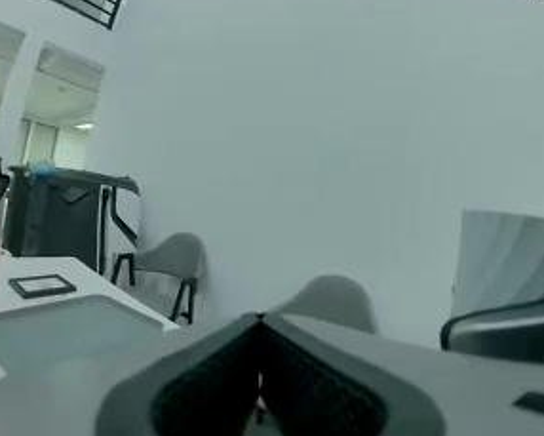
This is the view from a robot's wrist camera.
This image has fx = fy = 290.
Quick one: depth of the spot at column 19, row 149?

I'd say 530.1 centimetres.

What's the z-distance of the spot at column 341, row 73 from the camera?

It's about 128.7 centimetres away.

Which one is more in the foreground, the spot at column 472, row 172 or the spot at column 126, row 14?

The spot at column 472, row 172 sits closer.

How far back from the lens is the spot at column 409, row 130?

Estimated at 112.3 centimetres.

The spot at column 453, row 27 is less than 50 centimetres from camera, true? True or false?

False.

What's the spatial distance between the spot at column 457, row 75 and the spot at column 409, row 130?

I'd say 31.9 centimetres.

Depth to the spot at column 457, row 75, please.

Roughly 100.7 centimetres from the viewpoint.

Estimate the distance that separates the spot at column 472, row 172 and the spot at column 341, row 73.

Best guess: 75.6 centimetres.

